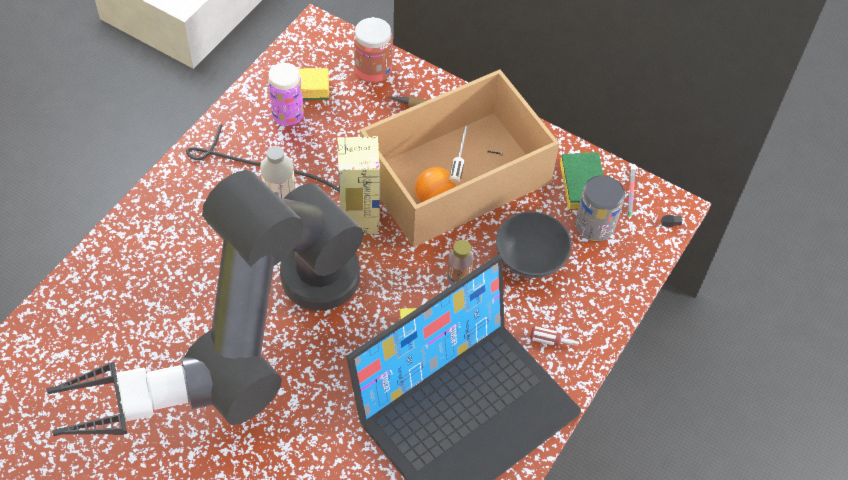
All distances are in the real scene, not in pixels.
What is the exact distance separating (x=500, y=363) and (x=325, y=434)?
1.041 feet

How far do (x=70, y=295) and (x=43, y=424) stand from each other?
0.801 ft

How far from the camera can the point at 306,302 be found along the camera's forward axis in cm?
205.4

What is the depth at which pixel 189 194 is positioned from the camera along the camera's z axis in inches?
86.73

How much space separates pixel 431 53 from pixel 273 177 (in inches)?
37.55

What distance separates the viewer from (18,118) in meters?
3.329

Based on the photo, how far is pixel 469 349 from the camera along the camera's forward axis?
6.653 ft

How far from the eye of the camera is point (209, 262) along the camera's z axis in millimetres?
2123

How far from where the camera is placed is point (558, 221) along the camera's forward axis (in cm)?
213.6

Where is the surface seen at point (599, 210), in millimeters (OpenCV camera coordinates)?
(308, -52, 2092)

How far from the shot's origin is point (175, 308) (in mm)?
2069

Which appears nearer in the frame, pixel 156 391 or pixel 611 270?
pixel 156 391

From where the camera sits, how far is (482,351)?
6.656 ft

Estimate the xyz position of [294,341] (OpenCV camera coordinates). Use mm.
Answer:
(-222, 174, 2041)

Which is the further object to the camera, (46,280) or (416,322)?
(46,280)

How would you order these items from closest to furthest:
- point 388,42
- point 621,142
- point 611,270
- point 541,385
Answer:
point 541,385
point 611,270
point 388,42
point 621,142

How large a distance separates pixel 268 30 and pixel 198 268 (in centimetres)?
158.0

